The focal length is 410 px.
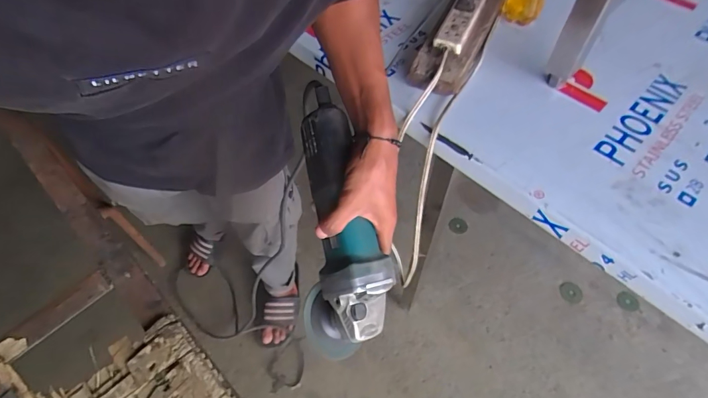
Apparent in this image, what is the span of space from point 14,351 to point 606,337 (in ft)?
4.660

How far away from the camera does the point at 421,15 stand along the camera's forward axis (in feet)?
2.516

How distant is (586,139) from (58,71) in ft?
2.041

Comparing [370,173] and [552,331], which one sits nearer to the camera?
[370,173]

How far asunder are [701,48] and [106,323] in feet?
5.288

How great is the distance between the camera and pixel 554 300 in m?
1.319

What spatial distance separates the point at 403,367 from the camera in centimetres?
119.4

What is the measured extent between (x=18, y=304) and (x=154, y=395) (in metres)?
0.911

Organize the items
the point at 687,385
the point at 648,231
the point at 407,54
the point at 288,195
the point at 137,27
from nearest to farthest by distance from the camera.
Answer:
the point at 137,27 < the point at 648,231 < the point at 407,54 < the point at 288,195 < the point at 687,385

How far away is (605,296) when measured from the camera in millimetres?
1300

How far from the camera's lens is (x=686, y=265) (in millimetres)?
460

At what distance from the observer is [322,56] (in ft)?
2.199

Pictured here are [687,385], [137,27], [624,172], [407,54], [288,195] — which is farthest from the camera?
[687,385]

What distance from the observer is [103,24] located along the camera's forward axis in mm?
237

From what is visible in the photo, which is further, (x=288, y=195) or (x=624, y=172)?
(x=288, y=195)

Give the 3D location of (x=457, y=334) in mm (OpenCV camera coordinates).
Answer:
(315, 412, 1234)

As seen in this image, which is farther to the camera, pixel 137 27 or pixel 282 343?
pixel 282 343

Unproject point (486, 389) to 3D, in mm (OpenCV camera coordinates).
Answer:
(376, 538, 1150)

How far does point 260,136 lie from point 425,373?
916mm

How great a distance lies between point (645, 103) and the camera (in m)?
0.602

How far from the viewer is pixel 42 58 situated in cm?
23.9

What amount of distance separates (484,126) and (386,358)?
0.796 m

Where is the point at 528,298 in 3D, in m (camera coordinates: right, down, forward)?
(0.555, 0.316, 1.296)
